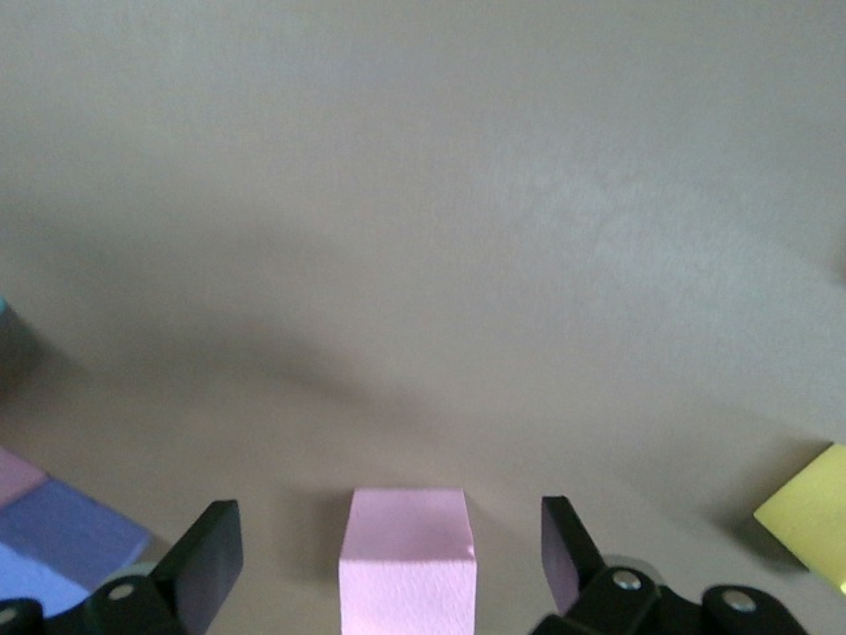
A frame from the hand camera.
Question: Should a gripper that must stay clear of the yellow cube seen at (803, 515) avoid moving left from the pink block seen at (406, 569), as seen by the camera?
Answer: no

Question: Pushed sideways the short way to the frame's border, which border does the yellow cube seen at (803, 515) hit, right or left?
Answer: right

